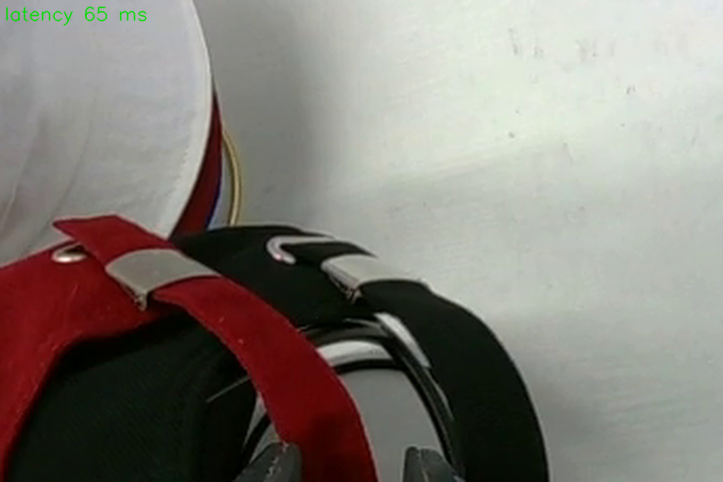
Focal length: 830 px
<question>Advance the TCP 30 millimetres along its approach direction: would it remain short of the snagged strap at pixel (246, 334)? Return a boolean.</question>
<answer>False</answer>
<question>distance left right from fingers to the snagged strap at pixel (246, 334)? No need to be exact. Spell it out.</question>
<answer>Sixteen millimetres to the left</answer>
